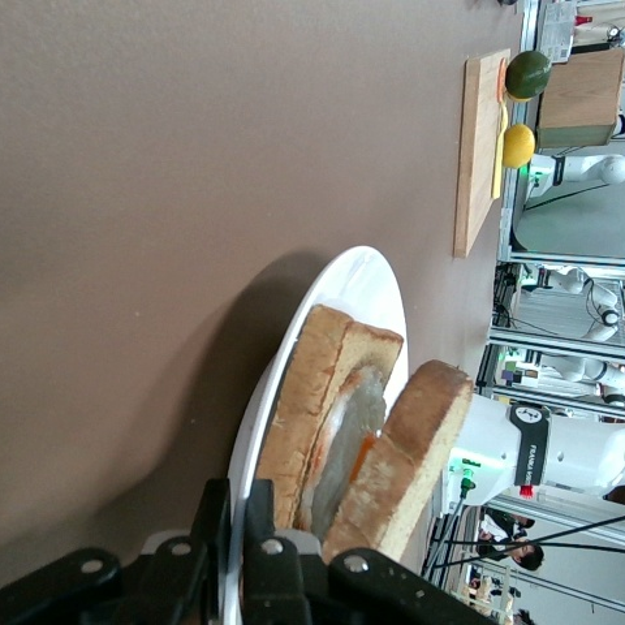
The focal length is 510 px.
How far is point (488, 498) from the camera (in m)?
0.80
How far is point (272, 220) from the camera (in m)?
0.21
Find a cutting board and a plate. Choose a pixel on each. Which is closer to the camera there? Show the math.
Cutting board: pixel (481, 107), depth ~ 60.7 cm
Plate: pixel (357, 285), depth ~ 23.4 cm
Comparison: 23.4 < 60.7
Closer: plate
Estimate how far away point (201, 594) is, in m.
0.11
